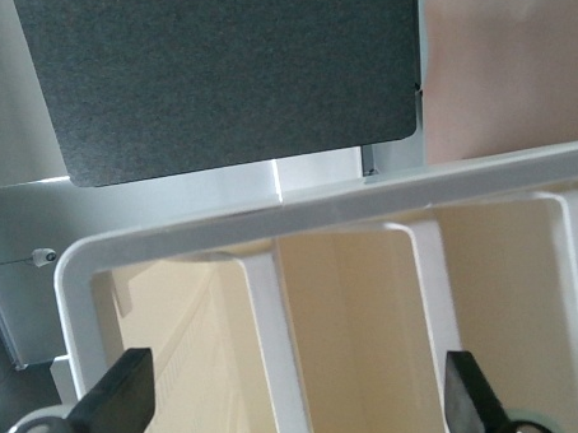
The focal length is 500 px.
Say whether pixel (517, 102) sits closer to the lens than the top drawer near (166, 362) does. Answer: no
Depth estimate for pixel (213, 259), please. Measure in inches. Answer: 7.5 in
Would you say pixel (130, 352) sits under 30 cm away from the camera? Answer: yes
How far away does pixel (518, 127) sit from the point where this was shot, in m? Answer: 0.401 m
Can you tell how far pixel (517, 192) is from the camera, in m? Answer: 0.195 m
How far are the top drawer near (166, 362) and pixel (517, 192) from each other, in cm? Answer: 18.5 cm
